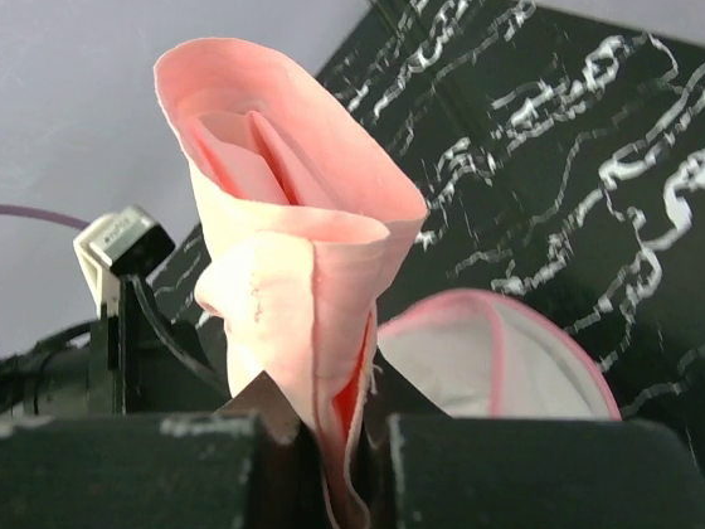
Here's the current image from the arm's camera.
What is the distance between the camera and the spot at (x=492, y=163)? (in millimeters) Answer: 379 mm
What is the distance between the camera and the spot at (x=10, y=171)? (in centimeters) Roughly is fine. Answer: 46 cm
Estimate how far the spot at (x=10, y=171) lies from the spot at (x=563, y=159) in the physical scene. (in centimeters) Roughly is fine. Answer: 49 cm
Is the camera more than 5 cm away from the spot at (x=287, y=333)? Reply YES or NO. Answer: YES
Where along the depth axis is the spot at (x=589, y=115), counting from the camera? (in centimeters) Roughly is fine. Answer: 35 cm
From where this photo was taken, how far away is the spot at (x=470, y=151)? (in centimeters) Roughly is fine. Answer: 39 cm
